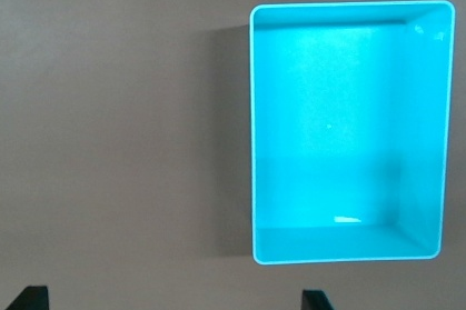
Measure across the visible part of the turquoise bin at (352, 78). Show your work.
True size ~ 24.9 cm
Opposite edges: (252, 133), (448, 130)
Size in pixels = sqrt((448 - 252)**2 + (133 - 130)**2) = 196 px
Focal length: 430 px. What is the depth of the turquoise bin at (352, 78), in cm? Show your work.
Distance = focal length * true size / size in pixels = 430 * 24.9 / 196 = 54.6 cm
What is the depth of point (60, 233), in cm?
64.6
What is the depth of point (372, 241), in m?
0.59
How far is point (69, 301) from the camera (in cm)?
66.3
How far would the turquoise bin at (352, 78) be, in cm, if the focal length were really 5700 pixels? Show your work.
Distance = focal length * true size / size in pixels = 5700 * 24.9 / 196 = 724.1 cm
